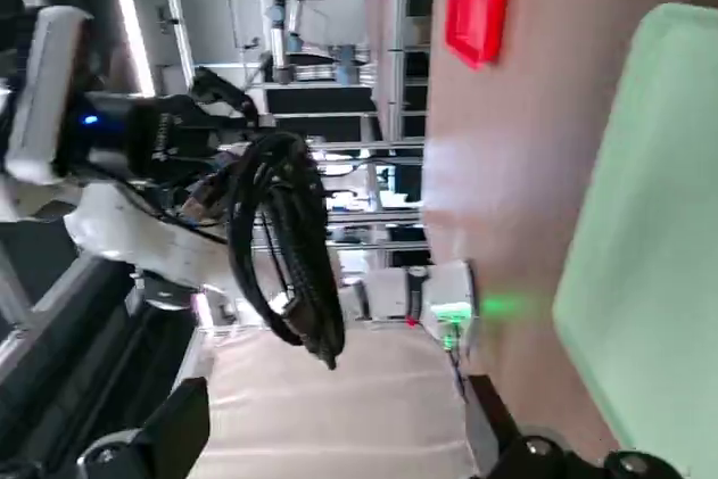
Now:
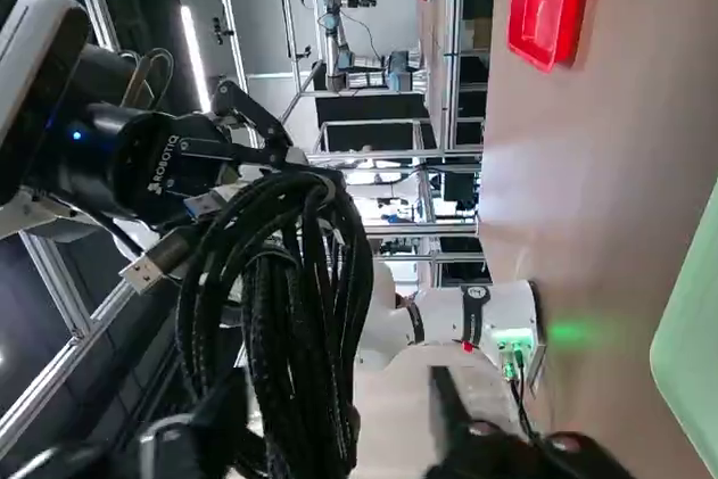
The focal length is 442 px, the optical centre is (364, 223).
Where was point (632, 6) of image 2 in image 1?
[540, 15]
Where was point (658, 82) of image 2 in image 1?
[559, 82]
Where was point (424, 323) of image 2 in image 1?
[370, 299]
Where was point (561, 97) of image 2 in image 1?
[489, 93]
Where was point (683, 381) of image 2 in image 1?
[577, 331]
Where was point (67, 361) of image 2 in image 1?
[9, 355]
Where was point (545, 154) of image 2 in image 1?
[477, 144]
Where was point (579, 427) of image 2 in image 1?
[505, 386]
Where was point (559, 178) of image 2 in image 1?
[488, 165]
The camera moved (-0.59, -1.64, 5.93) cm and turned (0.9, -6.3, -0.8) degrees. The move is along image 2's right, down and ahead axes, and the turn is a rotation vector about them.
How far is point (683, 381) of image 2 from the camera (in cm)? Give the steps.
In image 1: (577, 331)
Lens distortion: small
Without the rotation = (577, 331) rotated by (-0.9, 6.3, 0.8) degrees = (640, 349)
Shift in x = 640 − 683 = -43 px
Pixels from centre = 640 − 364 = 276 px
Depth = (focal length × move right − pixels from centre × move ahead) / shift = (442 × (-0.59) − 276 × 5.93) / (-43) = (-260.78 − 1636.68) / (-43) = -1897.46 / (-43) = 44.1 cm
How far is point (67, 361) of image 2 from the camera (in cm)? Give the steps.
In image 1: (9, 355)
Lens distortion: small
Without the rotation = (9, 355) rotated by (-0.9, 6.3, 0.8) degrees = (80, 348)
Shift in x = 80 − 67 = 13 px
Pixels from centre = 80 − 364 = -284 px
Depth = (focal length × move right − pixels from centre × move ahead) / shift = (442 × (-0.59) − (-284) × 5.93) / 13 = (-260.78 − (-1684.12)) / 13 = 1423.34 / 13 = 109.5 cm
